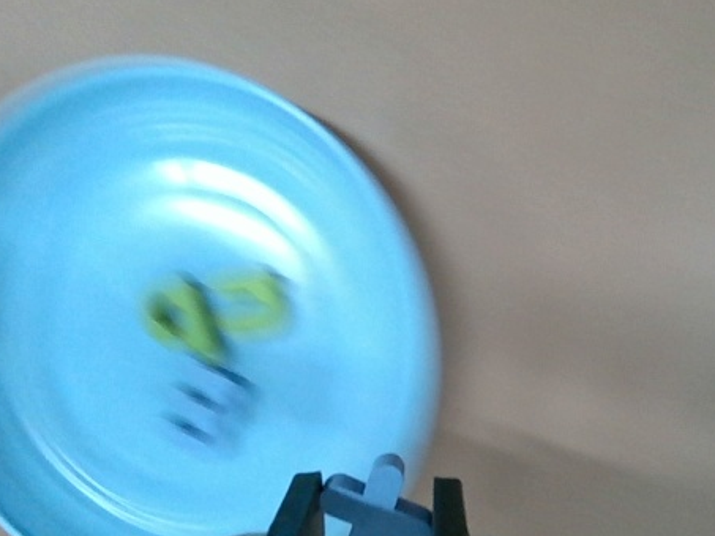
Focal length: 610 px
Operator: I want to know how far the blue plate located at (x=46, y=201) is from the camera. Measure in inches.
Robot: That's 9.6 in.
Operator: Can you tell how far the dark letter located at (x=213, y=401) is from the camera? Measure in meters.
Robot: It's roughly 0.240 m from the lens.
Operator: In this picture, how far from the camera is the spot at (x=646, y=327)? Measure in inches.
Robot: That's 8.1 in.
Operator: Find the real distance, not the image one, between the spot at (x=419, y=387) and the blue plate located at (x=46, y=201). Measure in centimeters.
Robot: About 15.8 cm apart.
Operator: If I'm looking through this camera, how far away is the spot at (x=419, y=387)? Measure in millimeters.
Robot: It's about 206 mm away.
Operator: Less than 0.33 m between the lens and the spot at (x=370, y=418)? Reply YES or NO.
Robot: YES
